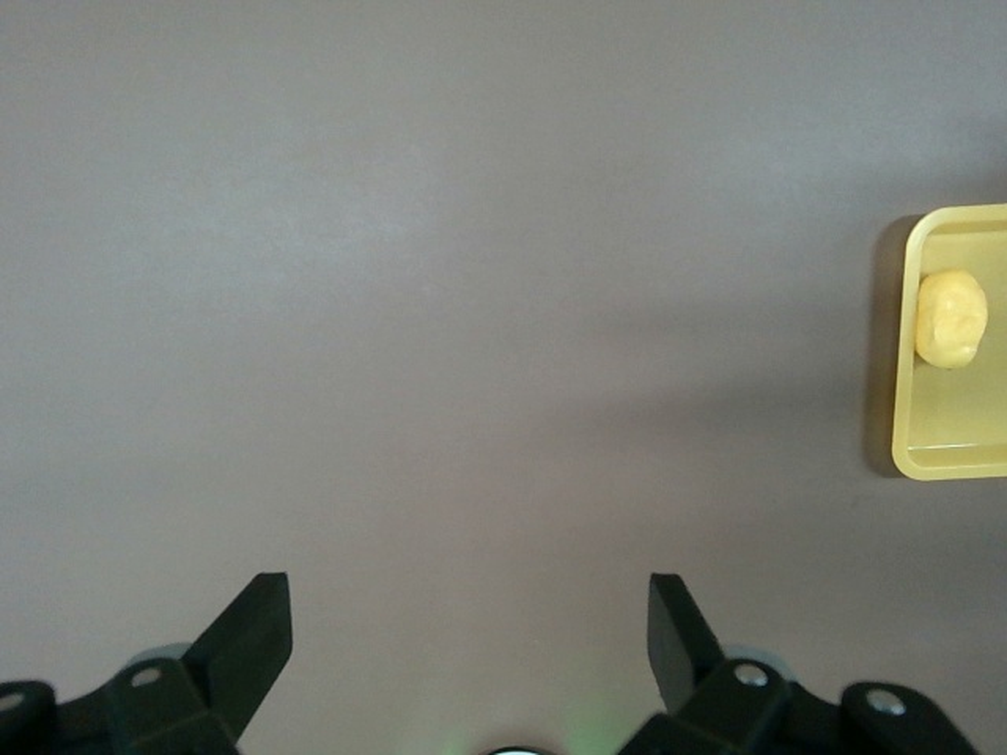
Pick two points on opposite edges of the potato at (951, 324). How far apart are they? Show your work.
Physical size ≈ 8.9 cm
Edge pixels: (951, 269), (951, 367)
Apparent size = 367 - 269 = 98 px
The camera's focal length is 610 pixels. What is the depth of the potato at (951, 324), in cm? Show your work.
Distance from the camera = focal length · physical size / apparent size = 610 · 8.9 / 98 = 55.4 cm
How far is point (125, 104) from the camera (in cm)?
56.8
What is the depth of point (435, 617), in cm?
66.1
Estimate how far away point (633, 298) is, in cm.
59.3
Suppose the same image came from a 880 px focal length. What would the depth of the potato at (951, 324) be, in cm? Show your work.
Distance from the camera = focal length · physical size / apparent size = 880 · 8.9 / 98 = 79.9 cm
